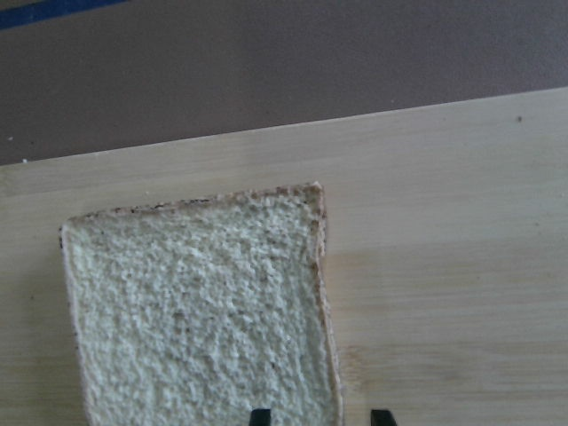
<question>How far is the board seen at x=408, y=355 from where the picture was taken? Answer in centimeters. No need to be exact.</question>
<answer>16</answer>
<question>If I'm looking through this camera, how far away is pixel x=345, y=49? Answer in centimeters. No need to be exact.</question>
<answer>18</answer>
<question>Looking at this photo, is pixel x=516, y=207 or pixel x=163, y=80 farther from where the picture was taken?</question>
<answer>pixel x=163, y=80</answer>
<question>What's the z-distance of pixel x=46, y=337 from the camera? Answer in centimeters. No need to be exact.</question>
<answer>19</answer>
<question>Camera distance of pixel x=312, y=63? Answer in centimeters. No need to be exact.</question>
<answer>19</answer>
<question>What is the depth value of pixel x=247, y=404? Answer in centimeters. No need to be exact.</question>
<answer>17</answer>
